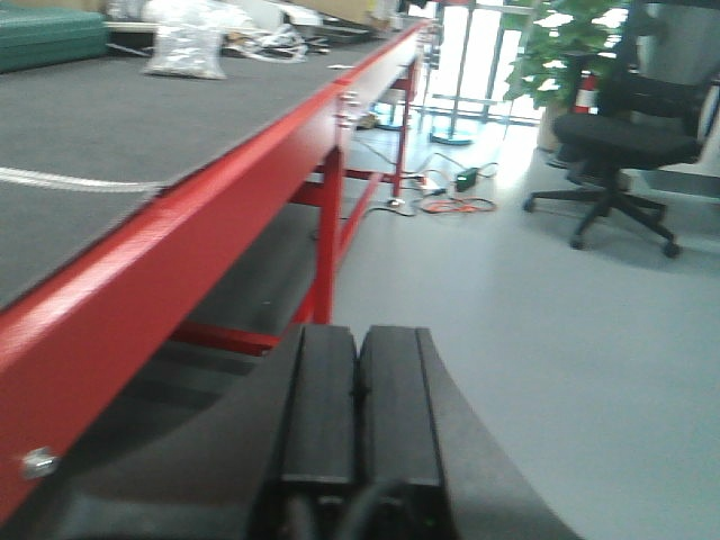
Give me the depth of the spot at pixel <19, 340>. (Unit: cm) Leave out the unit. 28.7
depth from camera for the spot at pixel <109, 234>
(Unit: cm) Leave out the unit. 40.7
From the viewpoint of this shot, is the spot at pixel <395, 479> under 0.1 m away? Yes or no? yes
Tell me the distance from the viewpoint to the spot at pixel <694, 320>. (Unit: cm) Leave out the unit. 201.3
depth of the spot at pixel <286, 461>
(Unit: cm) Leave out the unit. 8.0
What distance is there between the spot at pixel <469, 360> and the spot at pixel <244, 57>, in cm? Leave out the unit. 111.2
